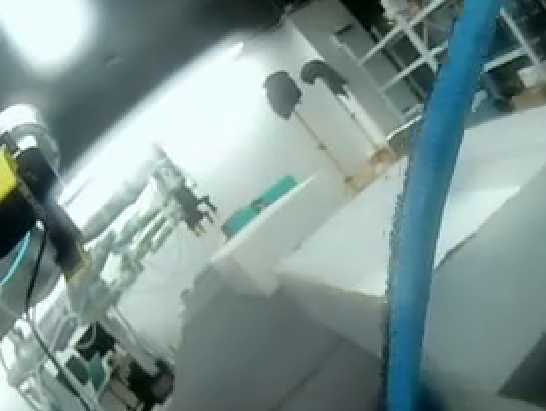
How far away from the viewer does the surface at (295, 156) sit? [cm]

464.7 centimeters

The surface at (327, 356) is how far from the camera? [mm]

471 millimeters

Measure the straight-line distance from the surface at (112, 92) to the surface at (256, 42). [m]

1.695 meters

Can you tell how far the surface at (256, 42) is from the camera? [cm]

474.4 centimeters

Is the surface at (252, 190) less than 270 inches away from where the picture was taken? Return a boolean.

true

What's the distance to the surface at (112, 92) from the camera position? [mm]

4438 millimeters

